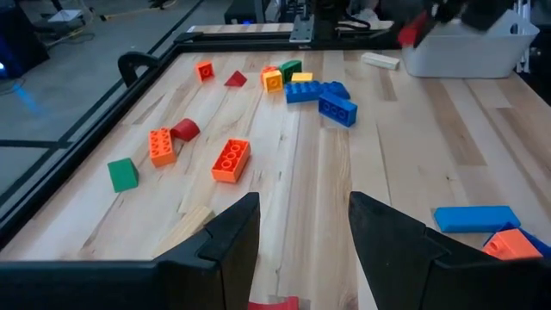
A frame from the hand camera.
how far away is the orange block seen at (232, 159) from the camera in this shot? about 37.4 centimetres
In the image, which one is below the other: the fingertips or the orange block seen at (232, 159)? the fingertips
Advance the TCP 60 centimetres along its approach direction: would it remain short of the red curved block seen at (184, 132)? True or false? false
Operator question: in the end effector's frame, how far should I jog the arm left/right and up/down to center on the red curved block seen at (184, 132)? 15.8 centimetres to the left, then 5.6 centimetres down
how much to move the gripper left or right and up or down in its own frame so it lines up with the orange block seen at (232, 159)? 7.2 centimetres to the left, then 7.5 centimetres down
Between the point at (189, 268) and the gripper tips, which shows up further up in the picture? the gripper tips
